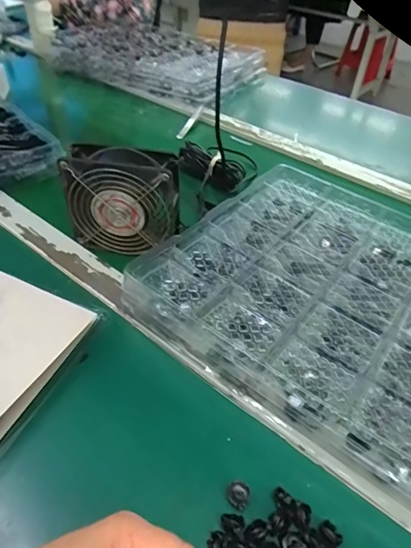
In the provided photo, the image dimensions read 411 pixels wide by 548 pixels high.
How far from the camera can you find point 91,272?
457 mm

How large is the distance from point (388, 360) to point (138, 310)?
0.757ft

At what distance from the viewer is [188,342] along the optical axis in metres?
0.381

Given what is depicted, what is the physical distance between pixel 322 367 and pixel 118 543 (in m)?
0.210

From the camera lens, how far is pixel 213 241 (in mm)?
447

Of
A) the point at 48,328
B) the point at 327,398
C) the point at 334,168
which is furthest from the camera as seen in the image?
the point at 334,168

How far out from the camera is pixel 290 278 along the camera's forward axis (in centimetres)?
42.1

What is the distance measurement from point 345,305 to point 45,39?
3.647ft

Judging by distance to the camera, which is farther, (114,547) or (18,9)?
(18,9)

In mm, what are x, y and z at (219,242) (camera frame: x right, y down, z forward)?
(16, -34, 450)

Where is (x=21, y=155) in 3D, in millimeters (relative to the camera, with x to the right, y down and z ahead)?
(-258, -166, 578)

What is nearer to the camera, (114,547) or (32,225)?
(114,547)

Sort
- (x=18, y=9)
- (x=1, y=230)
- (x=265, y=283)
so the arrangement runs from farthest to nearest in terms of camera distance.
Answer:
(x=18, y=9), (x=1, y=230), (x=265, y=283)

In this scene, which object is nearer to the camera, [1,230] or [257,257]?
[257,257]

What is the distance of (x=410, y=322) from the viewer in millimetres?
393

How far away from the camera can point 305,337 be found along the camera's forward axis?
0.361 meters

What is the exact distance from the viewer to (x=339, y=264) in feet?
1.475

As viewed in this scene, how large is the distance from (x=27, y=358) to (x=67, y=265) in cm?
15.3

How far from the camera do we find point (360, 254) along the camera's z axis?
464 mm

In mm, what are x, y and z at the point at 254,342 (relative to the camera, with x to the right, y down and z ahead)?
(41, 58, 350)

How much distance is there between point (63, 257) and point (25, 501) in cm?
26.1

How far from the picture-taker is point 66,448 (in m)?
0.318

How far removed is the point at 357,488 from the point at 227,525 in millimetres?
102
